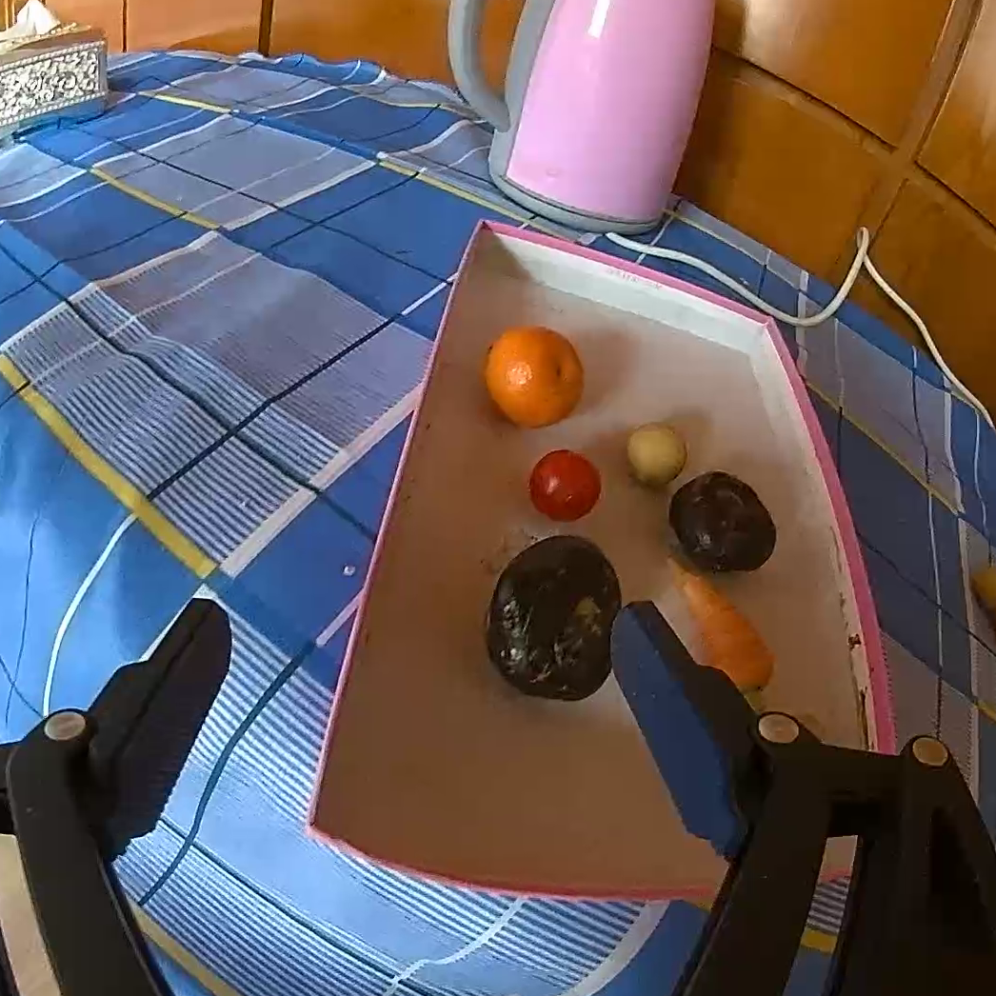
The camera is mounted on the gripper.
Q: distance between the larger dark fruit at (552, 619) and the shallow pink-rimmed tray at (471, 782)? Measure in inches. About 2 in.
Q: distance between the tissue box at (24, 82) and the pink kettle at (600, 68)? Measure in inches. About 20 in.
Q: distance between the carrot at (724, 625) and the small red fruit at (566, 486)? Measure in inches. About 3 in.
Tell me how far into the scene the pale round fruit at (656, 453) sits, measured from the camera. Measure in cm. About 22 cm.
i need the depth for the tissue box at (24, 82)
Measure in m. About 0.37 m.
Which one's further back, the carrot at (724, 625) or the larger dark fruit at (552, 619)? The carrot.
